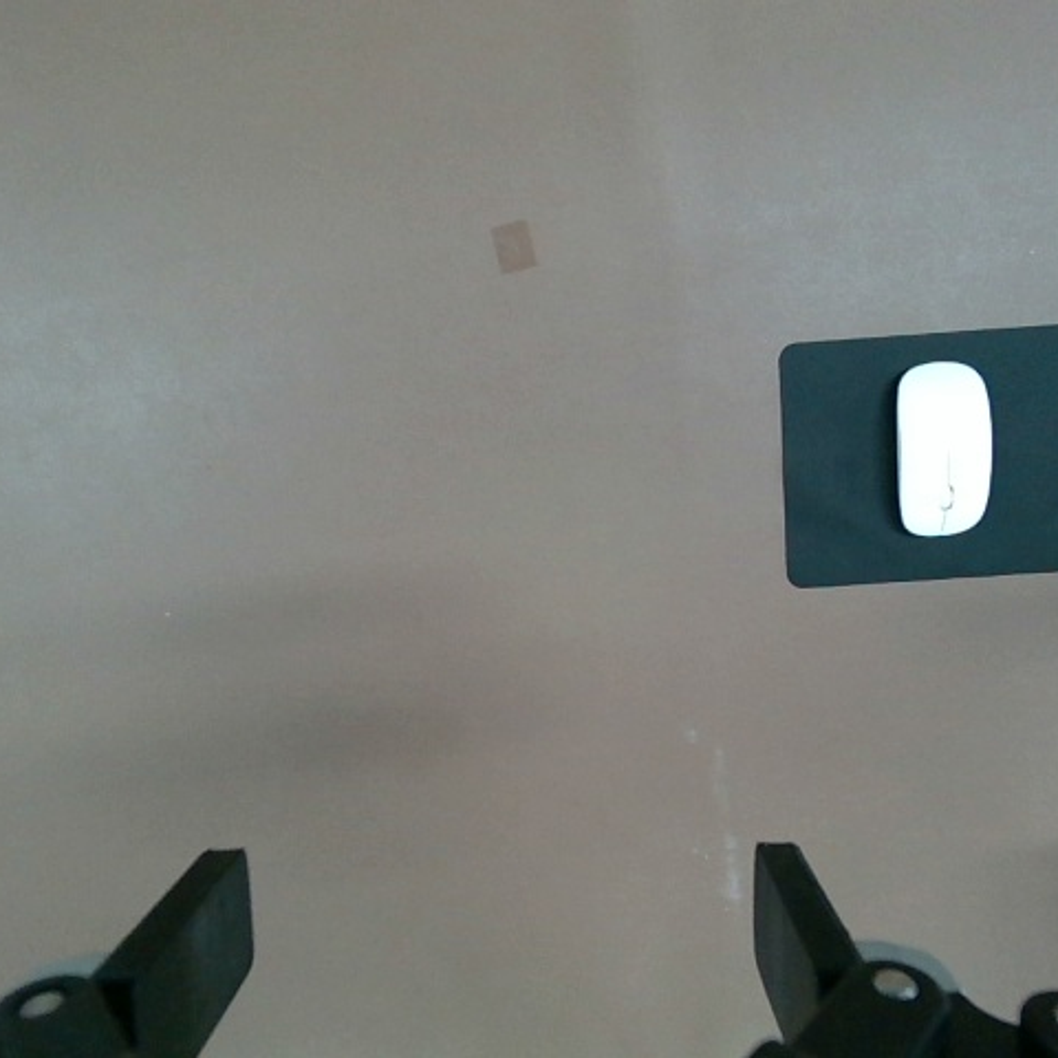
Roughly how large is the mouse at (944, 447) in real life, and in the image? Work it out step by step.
Real size ≈ 11.0 cm
Endpoints: (944, 362), (944, 534)
Apparent size = 534 - 362 = 172 px
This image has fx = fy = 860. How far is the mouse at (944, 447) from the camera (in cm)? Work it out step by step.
Depth = focal length * real size / apparent size = 860 * 11.0 / 172 = 55.0 cm
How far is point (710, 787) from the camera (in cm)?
60.4
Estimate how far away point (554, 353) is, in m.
0.559
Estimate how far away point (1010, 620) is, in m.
0.579
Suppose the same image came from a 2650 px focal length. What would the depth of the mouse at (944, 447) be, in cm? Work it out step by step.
Depth = focal length * real size / apparent size = 2650 * 11.0 / 172 = 169.5 cm
